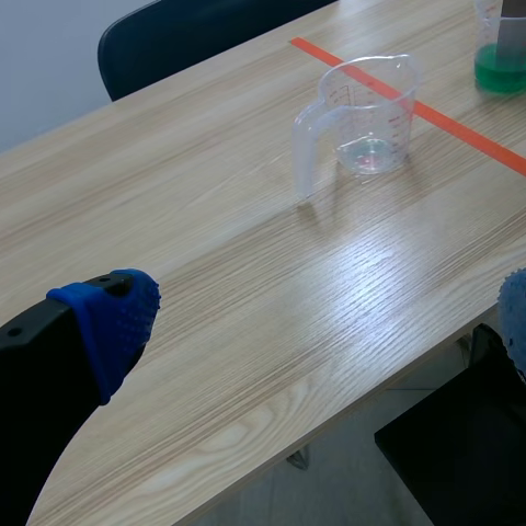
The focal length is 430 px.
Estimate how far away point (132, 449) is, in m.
0.306
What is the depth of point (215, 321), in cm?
36.2
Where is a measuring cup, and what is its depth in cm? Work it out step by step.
Pixel: (368, 123)
Opposite edges: (294, 140), (413, 101)
Size in the image = sqrt((413 - 294)^2 + (140 - 101)^2) = 125 px
True size ≈ 11.2 cm
Distance = focal length * true size / size in the image = 430 * 11.2 / 125 = 38.5 cm
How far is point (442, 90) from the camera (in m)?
0.510
